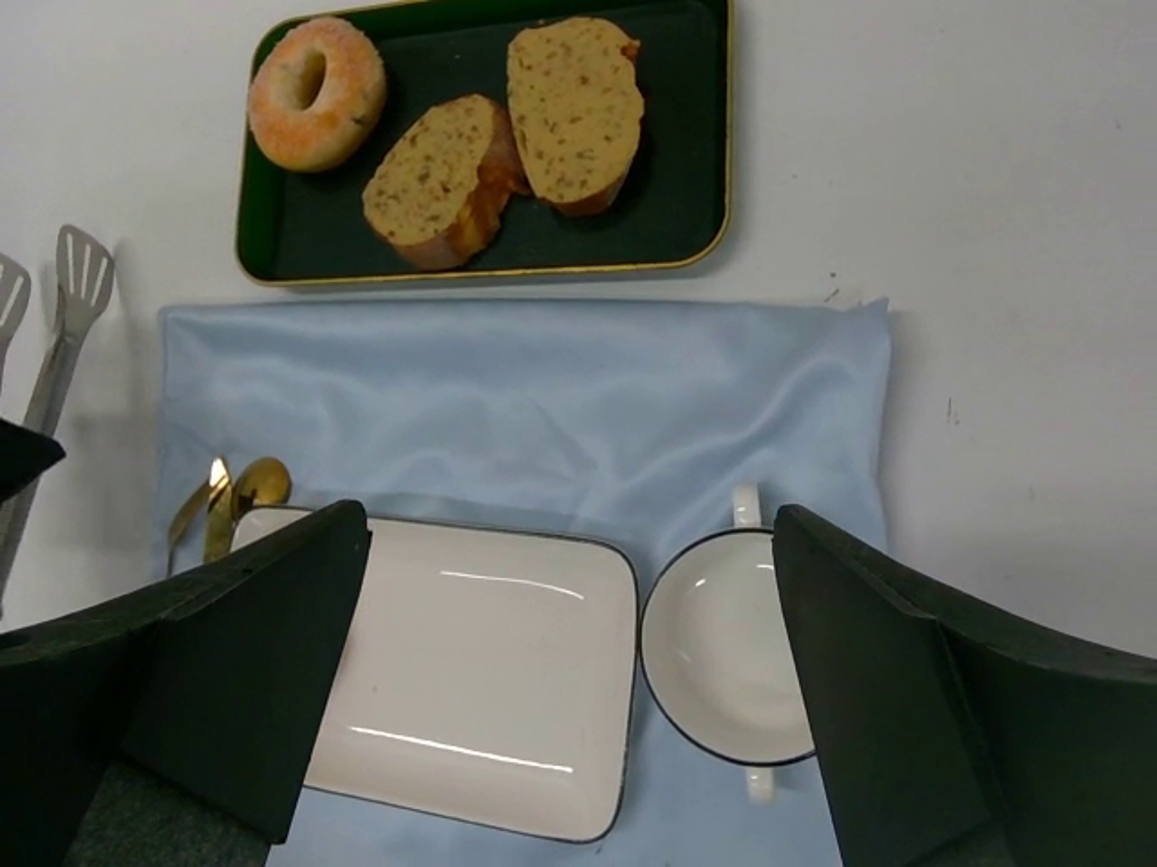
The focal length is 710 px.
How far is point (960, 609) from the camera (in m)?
0.087
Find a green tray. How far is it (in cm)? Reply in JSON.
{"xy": [302, 233], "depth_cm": 46.5}
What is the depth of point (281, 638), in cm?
11.3
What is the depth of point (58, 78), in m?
0.534
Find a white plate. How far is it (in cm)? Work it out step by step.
Position in the image: (479, 708)
Opposite edges: (457, 816), (516, 534)
Size in the image = √((516 - 457)² + (816 - 534)²) = 288 px
True size ≈ 15.2 cm
Depth = focal length × true size / size in the image = 710 × 15.2 / 288 = 37.5 cm
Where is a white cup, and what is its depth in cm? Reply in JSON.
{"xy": [716, 651], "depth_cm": 35.6}
